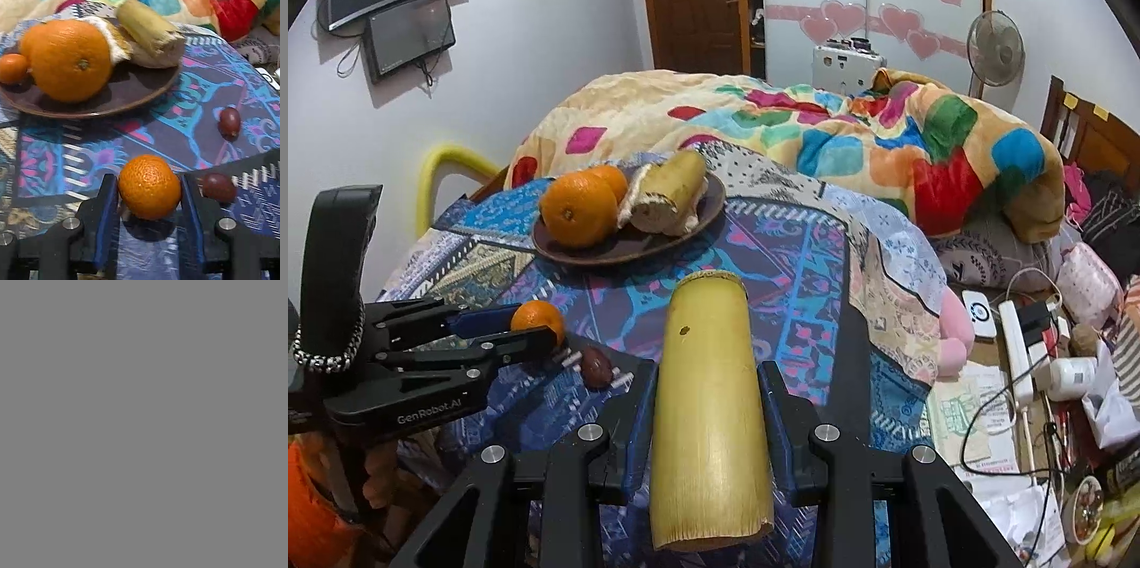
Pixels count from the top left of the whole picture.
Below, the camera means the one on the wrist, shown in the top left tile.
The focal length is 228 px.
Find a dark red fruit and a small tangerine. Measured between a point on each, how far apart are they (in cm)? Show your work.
Dark red fruit: pixel (220, 187), depth ≈ 14.1 cm
Small tangerine: pixel (149, 186), depth ≈ 10.6 cm
Difference in the image plane ≈ 4.8 cm
Depth difference = 14.1 - 10.6 = 3.5 cm
Distance = sqrt(difference in the image plane^2 + depth difference^2) = sqrt(4.8^2 + 3.5^2) = 5.9 cm
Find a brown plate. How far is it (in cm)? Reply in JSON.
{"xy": [135, 92], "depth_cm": 19.9}
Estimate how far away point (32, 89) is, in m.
0.190
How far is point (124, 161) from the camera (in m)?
0.160
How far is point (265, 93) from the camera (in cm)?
23.6
